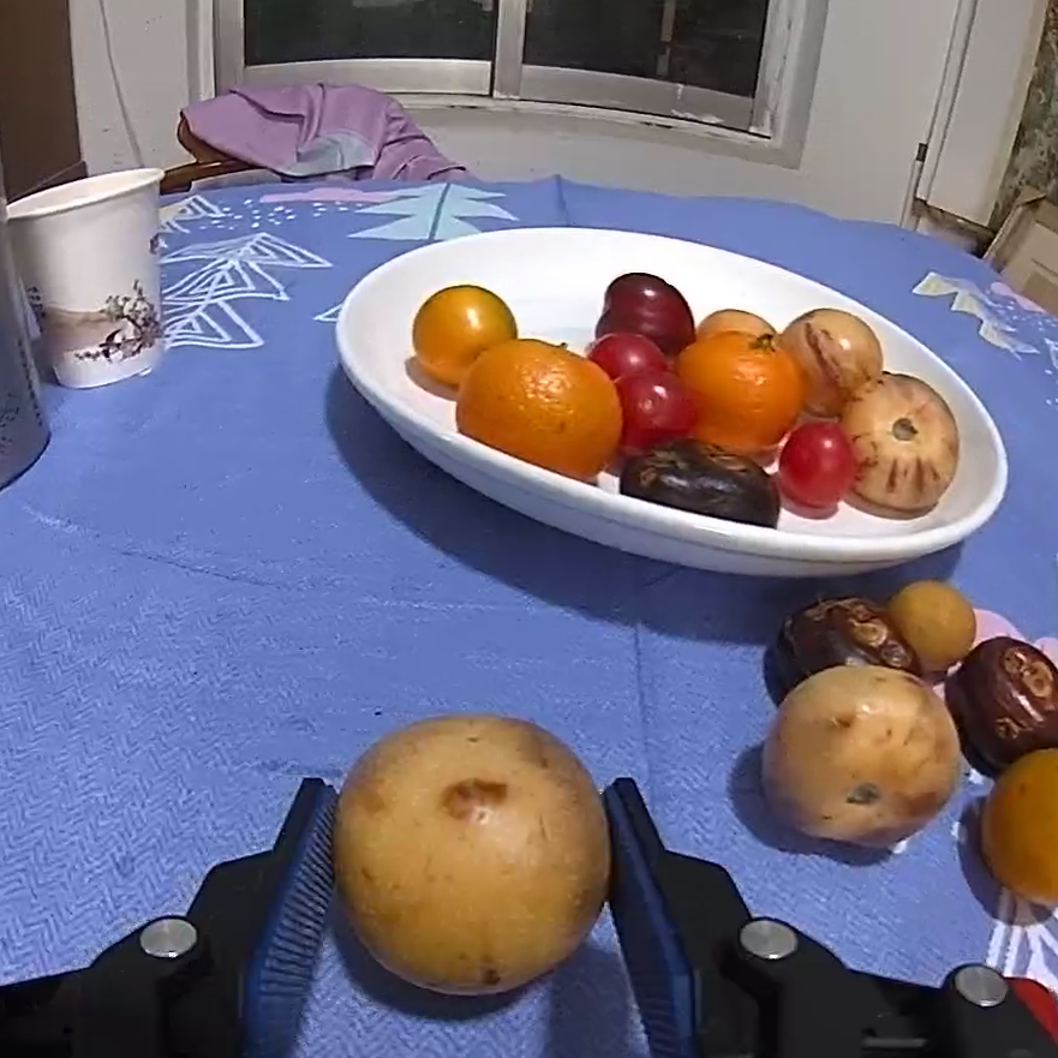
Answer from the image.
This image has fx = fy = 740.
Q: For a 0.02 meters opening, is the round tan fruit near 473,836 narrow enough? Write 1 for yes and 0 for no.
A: 0
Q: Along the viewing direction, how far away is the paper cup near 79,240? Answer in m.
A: Around 0.229 meters.
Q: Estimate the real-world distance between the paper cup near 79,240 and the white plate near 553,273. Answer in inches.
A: Approximately 8.5 inches.
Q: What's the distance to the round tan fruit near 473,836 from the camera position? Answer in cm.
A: Roughly 9.8 centimeters from the viewpoint.
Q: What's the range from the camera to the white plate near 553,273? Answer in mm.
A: It's 329 millimeters away.
